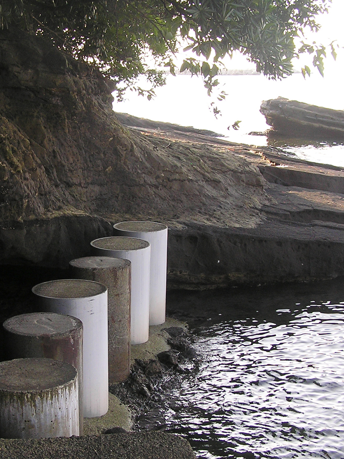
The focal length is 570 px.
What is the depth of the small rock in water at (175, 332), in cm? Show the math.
Edge pixels: (163, 329), (185, 332)
Real size: about 32.3 cm
Size in the image = sqrt((185 - 163)^2 + (332 - 329)^2) = 22 px
Distance = focal length * real size / size in the image = 570 * 32.3 / 22 = 836.9 cm
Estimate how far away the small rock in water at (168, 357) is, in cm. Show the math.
Edge pixels: (156, 356), (177, 356)
Real size: about 28.2 cm
Size in the image = 177 - 156 = 21 px
Distance = focal length * real size / size in the image = 570 * 28.2 / 21 = 765.4 cm
